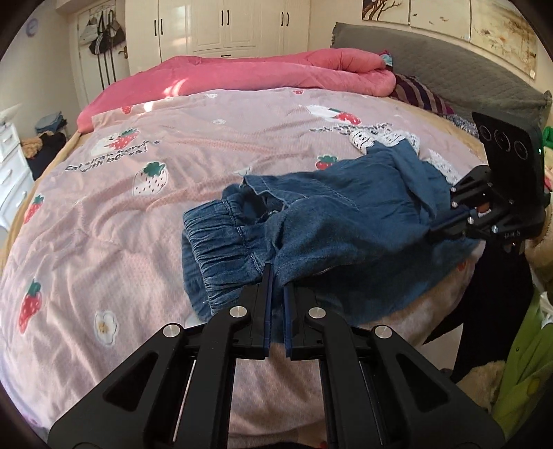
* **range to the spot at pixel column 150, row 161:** 29.3 cm
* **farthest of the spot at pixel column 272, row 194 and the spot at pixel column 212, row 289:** the spot at pixel column 272, row 194
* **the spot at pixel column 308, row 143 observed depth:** 38.5 cm
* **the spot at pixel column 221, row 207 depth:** 16.1 cm
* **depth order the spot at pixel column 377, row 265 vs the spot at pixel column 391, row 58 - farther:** the spot at pixel column 391, row 58
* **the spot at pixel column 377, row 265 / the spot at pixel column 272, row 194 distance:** 11.0 cm
